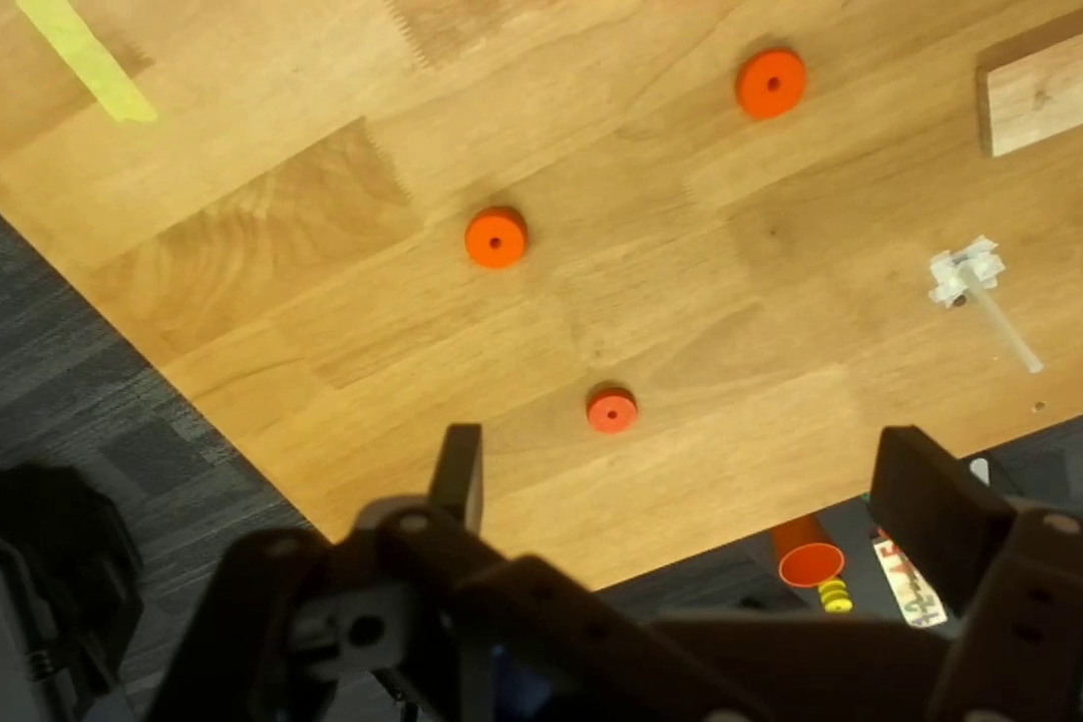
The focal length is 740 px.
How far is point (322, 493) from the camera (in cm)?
58.9
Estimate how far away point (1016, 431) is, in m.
0.582
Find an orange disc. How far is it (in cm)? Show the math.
Position in the image: (770, 78)
Opposite edges: (738, 100), (804, 67)
Span in the image = √((804 − 738)² + (100 − 67)²) = 74 px
Real span ≈ 3.9 cm
Distance from the camera = focal length × real span / span in the image = 740 × 3.9 / 74 = 39.0 cm
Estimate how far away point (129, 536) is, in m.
1.608
